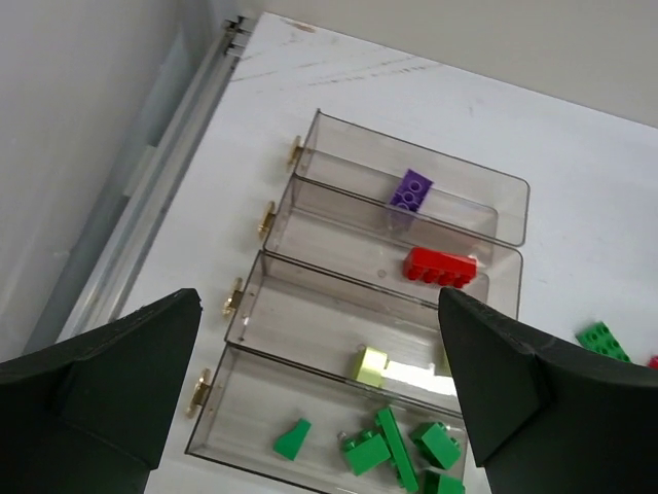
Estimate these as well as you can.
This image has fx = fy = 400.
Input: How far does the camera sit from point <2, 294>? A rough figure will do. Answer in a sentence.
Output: Point <2, 294> sits 33 centimeters from the camera.
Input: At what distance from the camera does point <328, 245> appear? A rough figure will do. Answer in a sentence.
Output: The z-distance from the camera to point <328, 245> is 41 centimeters.
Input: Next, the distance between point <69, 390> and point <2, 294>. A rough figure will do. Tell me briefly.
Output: Straight-line distance, point <69, 390> to point <2, 294>: 34 centimeters.
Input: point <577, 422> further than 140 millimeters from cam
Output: no
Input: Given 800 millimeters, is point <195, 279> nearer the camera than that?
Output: yes
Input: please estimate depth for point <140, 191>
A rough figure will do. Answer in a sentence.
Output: From where the picture was taken, point <140, 191> is about 43 centimeters away.
